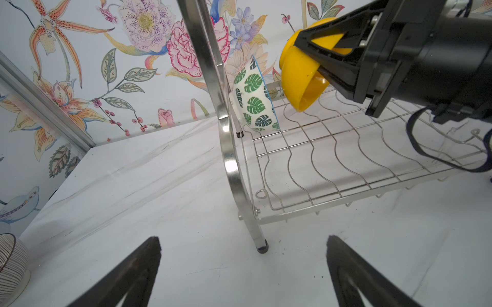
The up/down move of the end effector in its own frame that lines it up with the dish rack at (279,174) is 3 in down.
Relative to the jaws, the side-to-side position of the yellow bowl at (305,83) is 3 in to the right.
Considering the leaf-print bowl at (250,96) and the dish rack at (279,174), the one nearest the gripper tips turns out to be the leaf-print bowl.
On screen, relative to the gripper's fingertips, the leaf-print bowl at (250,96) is higher.
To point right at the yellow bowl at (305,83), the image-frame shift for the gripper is up.
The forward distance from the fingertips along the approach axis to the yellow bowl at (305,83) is 6 in.
